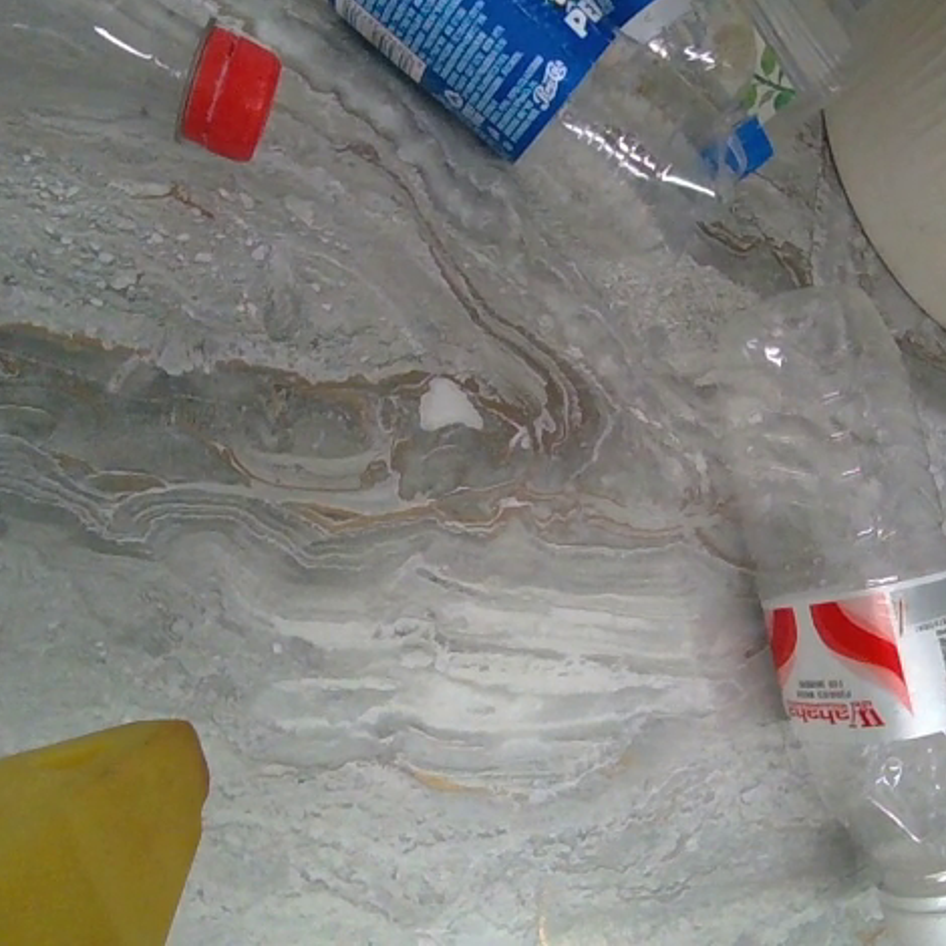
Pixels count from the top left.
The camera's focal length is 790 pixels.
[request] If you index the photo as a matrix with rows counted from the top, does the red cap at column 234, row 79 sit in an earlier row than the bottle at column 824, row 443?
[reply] Yes.
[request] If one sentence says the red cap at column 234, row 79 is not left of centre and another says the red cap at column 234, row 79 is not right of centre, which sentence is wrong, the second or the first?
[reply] The first.
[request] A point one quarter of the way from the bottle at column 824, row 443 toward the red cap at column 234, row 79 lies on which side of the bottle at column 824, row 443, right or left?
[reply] Left.
